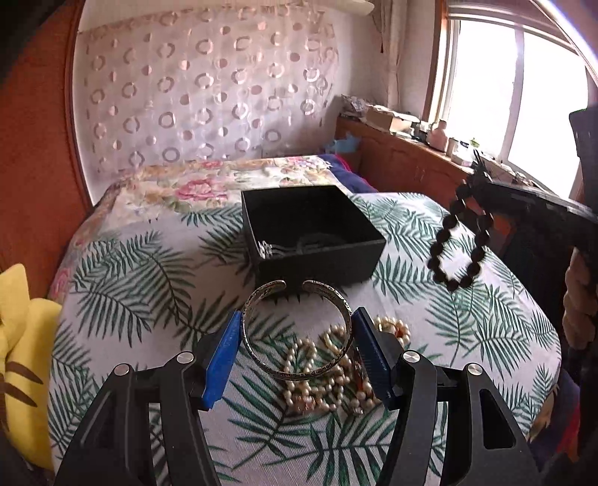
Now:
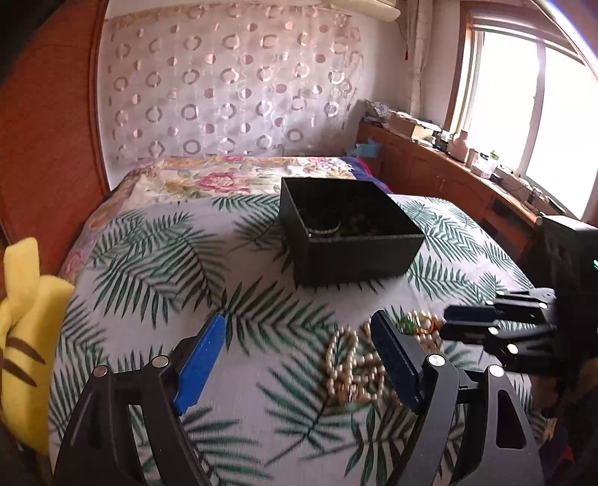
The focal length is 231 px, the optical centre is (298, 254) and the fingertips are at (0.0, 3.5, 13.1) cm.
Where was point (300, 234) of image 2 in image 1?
[251, 252]
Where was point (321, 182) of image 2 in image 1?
[283, 192]
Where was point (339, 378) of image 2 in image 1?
[297, 390]
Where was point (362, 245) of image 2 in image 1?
[319, 257]
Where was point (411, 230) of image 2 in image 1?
[373, 236]
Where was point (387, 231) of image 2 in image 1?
[348, 239]
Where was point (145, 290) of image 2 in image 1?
[121, 311]
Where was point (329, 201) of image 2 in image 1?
[291, 212]
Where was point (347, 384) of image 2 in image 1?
[305, 395]
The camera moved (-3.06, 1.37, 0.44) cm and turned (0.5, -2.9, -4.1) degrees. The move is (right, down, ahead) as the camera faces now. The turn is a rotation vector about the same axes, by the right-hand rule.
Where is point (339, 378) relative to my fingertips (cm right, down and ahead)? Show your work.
Match in image 1: (297, 390)
Lens distortion: too large to triangulate
Depth ≈ 14.8 cm
Right of the camera ≈ 3.0 cm
Down from the camera ≈ 9.0 cm
Offset = (right, down, depth) − fingertips = (3.0, 9.0, 14.8) − (0.0, 3.5, 13.1) = (3.0, 5.5, 1.7) cm
Between the fingers? no
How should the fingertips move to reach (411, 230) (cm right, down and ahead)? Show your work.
Match in image 1: (373, 236)
Lens distortion: too large to triangulate
Depth ≈ 22.7 cm
Right of the camera ≈ 12.2 cm
Down from the camera ≈ -2.6 cm
Offset = (right, down, depth) − fingertips = (12.2, -2.6, 22.7) − (0.0, 3.5, 13.1) = (12.2, -6.1, 9.6) cm
Between the fingers? no
